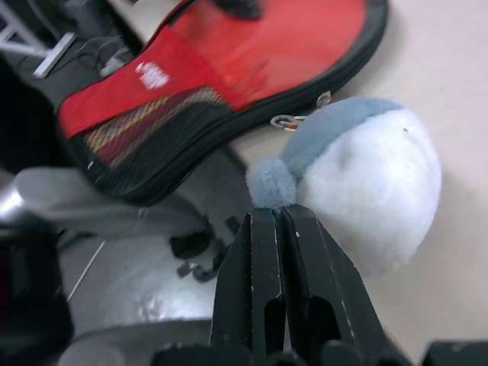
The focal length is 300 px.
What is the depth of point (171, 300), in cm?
90.9
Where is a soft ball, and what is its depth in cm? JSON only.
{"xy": [365, 183], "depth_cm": 9.7}
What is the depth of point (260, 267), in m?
0.066
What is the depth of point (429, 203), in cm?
10.2
